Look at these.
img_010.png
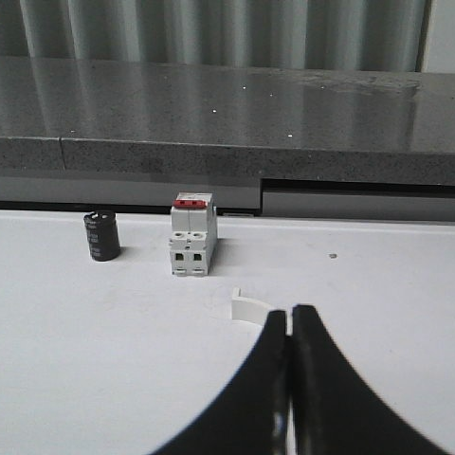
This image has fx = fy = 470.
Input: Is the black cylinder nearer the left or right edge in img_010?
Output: left
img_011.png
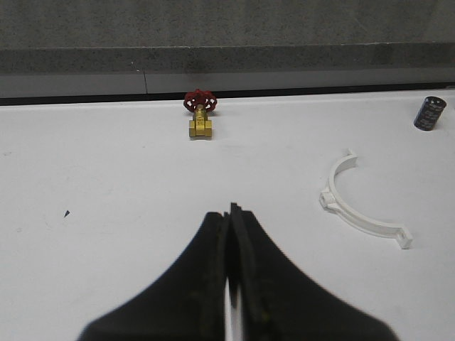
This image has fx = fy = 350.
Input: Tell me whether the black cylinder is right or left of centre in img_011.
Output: right
